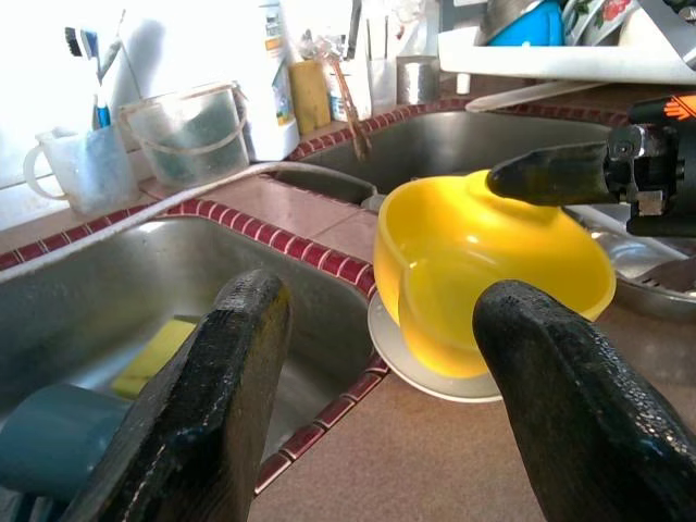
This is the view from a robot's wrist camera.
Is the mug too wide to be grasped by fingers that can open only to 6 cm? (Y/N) Y
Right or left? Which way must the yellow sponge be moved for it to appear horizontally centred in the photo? right
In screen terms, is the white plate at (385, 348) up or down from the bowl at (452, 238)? down
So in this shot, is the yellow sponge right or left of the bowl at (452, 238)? left
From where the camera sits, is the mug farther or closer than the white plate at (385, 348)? farther
